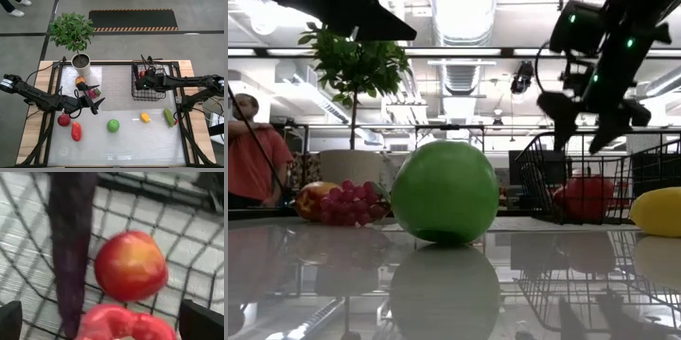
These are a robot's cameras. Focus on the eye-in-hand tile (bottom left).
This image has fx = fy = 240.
Could you check which is nearer to the camera, pixel (206,326) or the eggplant @ (70,222)?
[a] the eggplant @ (70,222)
[b] pixel (206,326)
-> b
Could you check which is nearer to the camera, pixel (95,323) or pixel (184,304)?
[a] pixel (184,304)
[b] pixel (95,323)
-> a
Could you check which is nearer to the camera, pixel (6,265) or pixel (68,191)?
[a] pixel (6,265)
[b] pixel (68,191)
-> b
Could you check which is nearer to the camera, pixel (102,194) or pixel (80,275)?
[a] pixel (80,275)
[b] pixel (102,194)
-> a
How far from pixel (95,323) is the eggplant @ (70,222)?
[a] 0.047 metres
[b] 0.028 metres
[c] 0.078 metres
[d] 0.017 metres
-> c
